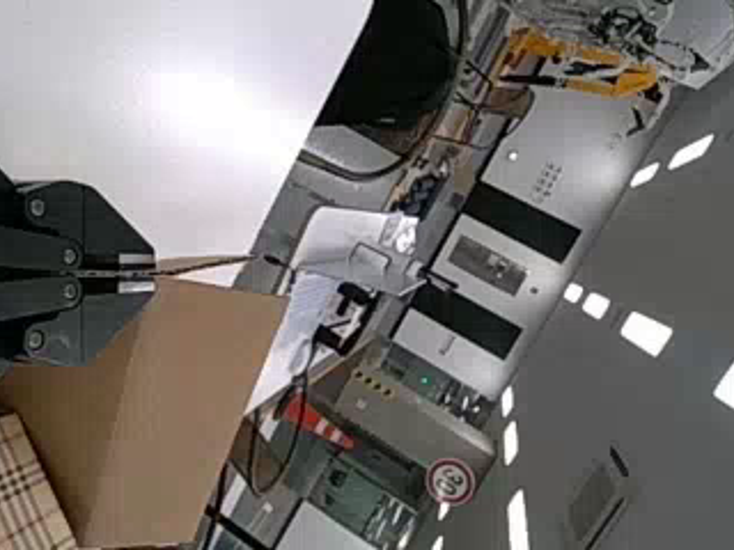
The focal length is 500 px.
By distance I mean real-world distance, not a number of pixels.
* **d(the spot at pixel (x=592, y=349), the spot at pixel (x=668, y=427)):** 2.80 m
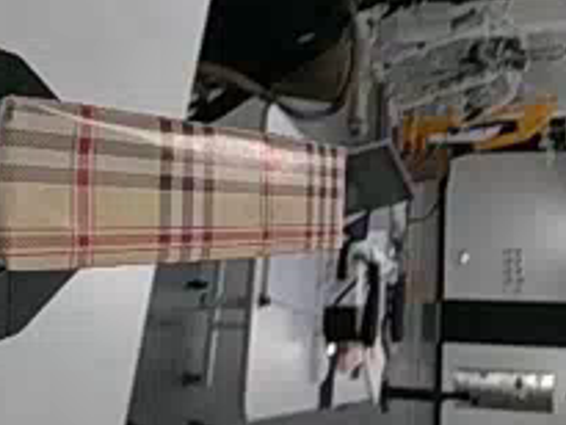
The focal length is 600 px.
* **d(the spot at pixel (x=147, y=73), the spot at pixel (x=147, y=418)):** 1.73 m
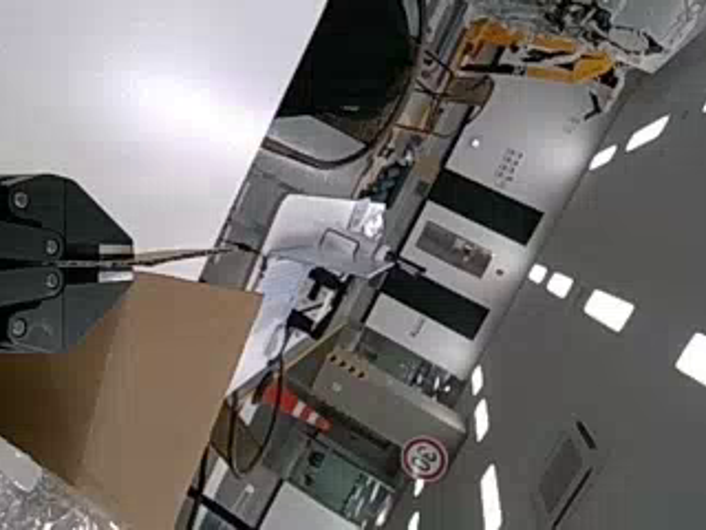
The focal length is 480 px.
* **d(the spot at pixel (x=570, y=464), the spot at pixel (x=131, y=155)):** 4.41 m
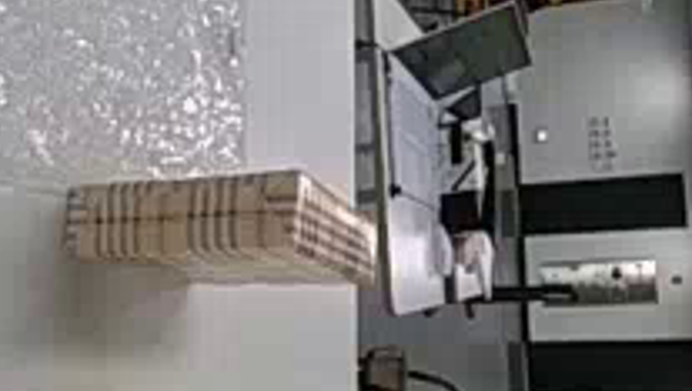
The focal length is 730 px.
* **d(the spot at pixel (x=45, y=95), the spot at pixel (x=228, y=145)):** 0.13 m
